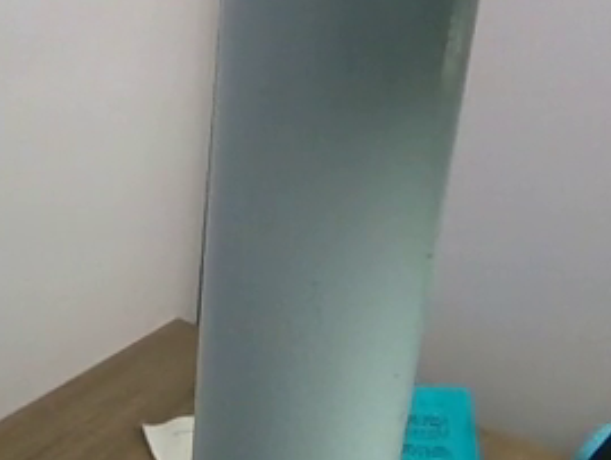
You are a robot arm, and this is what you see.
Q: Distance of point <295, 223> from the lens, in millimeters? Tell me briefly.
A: Relative to the camera, point <295, 223> sits at a depth of 65 mm.
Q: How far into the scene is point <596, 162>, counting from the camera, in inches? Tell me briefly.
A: From where the picture was taken, point <596, 162> is about 28.2 in away.
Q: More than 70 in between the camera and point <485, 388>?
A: No
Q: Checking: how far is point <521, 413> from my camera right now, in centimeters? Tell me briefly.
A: The estimated depth of point <521, 413> from the camera is 79.0 cm.
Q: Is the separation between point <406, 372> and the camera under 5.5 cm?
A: No
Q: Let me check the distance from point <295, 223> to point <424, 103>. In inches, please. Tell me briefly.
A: Straight-line distance, point <295, 223> to point <424, 103>: 0.5 in.
